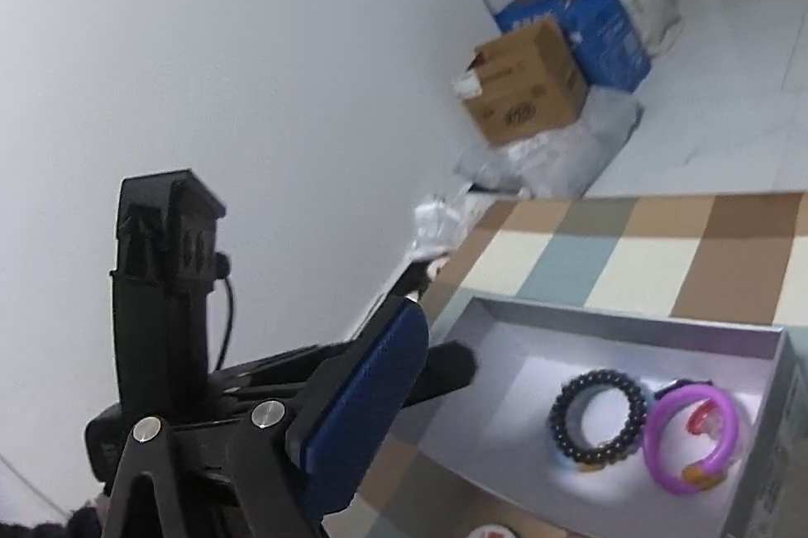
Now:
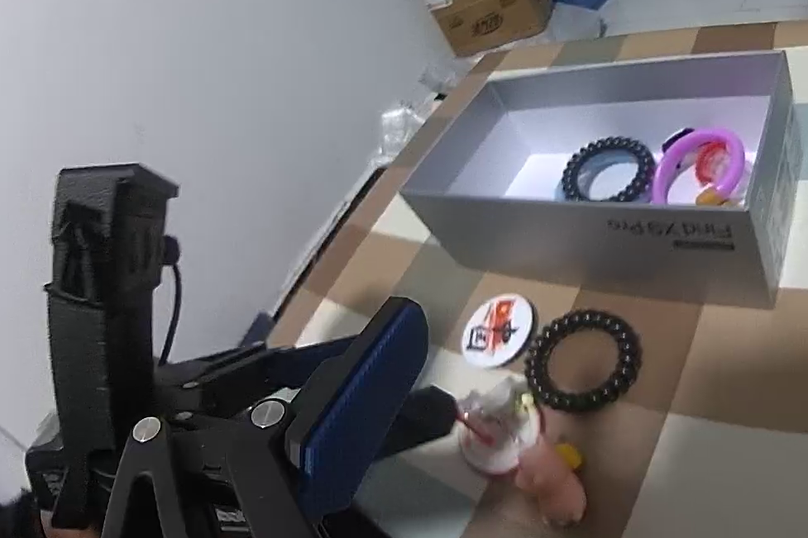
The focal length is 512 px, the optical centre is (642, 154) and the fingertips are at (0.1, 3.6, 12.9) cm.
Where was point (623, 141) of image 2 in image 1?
[616, 377]
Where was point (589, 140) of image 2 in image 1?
[581, 370]
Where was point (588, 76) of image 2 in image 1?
[576, 316]
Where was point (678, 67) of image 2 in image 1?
[671, 326]
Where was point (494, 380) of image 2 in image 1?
out of view
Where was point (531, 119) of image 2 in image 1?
[523, 332]
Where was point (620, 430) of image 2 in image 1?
out of view
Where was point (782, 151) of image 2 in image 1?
[775, 444]
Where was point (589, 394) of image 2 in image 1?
out of view
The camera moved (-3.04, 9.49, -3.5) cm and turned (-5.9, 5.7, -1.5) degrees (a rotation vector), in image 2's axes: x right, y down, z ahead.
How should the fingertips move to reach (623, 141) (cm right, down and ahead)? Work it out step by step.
In image 1: (616, 377)
Lens distortion: too large to triangulate
Estimated depth ~ 28.4 cm
Right of the camera = (x - centre x) * depth / focal length = (623 - 642) * 28.4 / 512 = -1.1 cm
Down from the camera = (y - centre y) * depth / focal length = (141 - 154) * 28.4 / 512 = -0.7 cm
Offset = (right, down, depth) - fingertips = (-1.1, -0.7, 28.4) - (0.1, 3.6, 12.9) = (-1.2, -4.3, 15.5) cm
Would closing now pinch that exact spot? no
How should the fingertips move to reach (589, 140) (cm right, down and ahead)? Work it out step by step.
In image 1: (581, 370)
Lens distortion: small
Without the rotation = (581, 370) rotated by (5.9, -5.7, 1.5) degrees = (527, 311)
Parallax in y = 311 - 140 = 171 px
Pixels from centre = 311 - 154 = 157 px
Depth = (focal length * move down - pixels from centre * move ahead) / parallax = (512 * 9.49 - 157 * (-3.5)) / 171 = (4858.88 - (-549.5)) / 171 = 5408.38 / 171 = 31.6 cm
Right of the camera = (x - centre x) * depth / focal length = (589 - 642) * 31.6 / 512 = -3.3 cm
Down from the camera = (y - centre y) * depth / focal length = (140 - 154) * 31.6 / 512 = -0.9 cm
Offset = (right, down, depth) - fingertips = (-3.3, -0.9, 31.6) - (0.1, 3.6, 12.9) = (-3.4, -4.5, 18.7) cm
Would closing now pinch that exact spot? no
